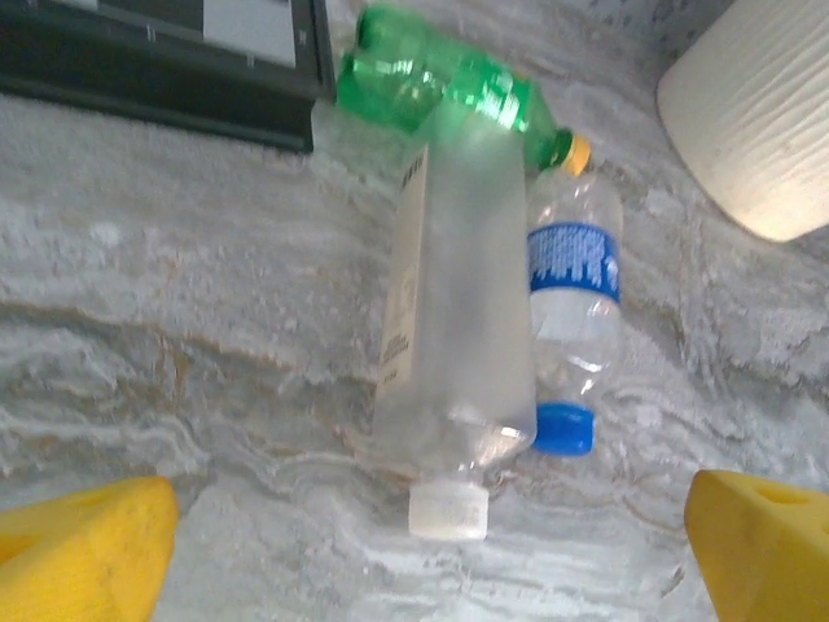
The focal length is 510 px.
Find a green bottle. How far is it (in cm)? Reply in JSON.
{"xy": [404, 65], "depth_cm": 26.5}
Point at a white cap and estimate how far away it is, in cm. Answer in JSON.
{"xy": [447, 511], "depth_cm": 18.4}
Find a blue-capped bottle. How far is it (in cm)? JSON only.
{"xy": [574, 213], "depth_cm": 27.1}
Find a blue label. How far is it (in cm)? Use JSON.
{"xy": [571, 253], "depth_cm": 25.6}
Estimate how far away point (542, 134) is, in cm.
30.5
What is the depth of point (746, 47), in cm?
41.9
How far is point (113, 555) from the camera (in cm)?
7.7
